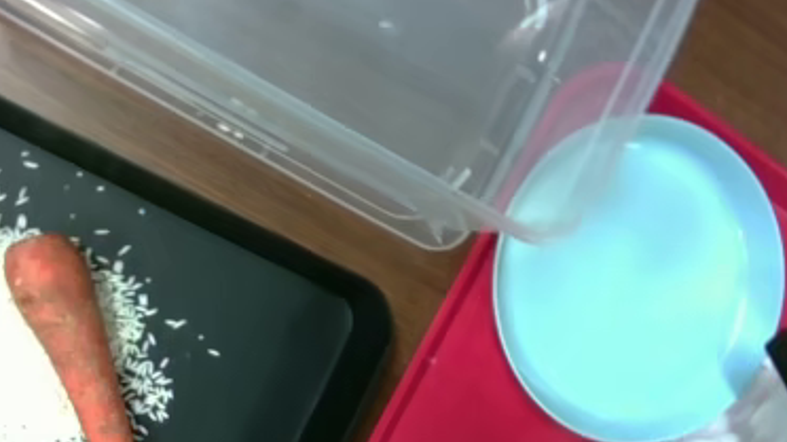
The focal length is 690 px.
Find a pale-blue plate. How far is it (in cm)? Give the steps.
Location: (637, 299)
Edges: (531, 396), (764, 194)
Size in the image = sqrt((764 - 531)^2 + (396 - 194)^2) = 308 px
True size: about 18.4 cm
Distance = focal length * true size / size in the image = 690 * 18.4 / 308 = 41.2 cm
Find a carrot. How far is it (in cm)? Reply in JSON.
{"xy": [49, 282], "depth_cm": 30.3}
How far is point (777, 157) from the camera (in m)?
0.42
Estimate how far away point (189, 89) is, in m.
0.35
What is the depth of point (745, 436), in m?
0.39
